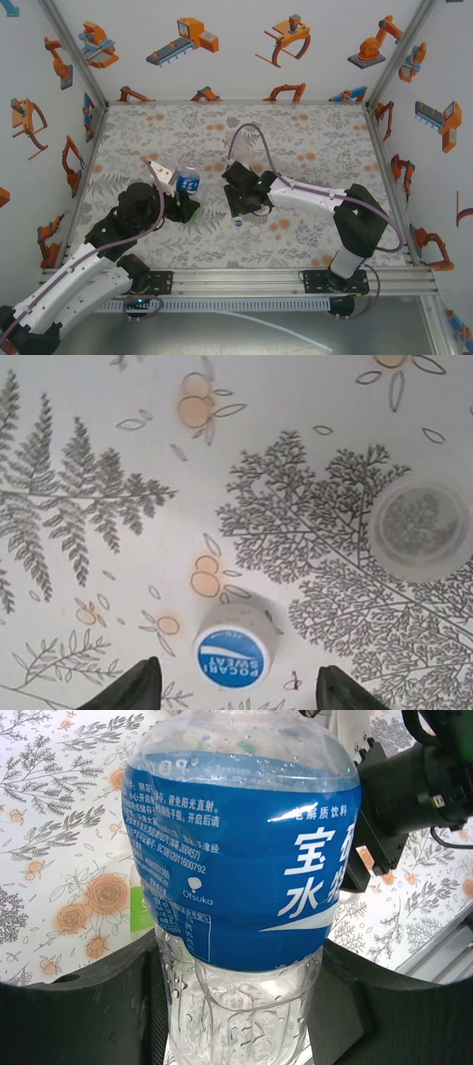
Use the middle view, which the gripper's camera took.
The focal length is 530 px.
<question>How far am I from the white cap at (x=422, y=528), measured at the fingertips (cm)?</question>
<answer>7.8 centimeters</answer>
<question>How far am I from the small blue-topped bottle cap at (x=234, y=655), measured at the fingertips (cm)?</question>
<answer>4.1 centimeters</answer>
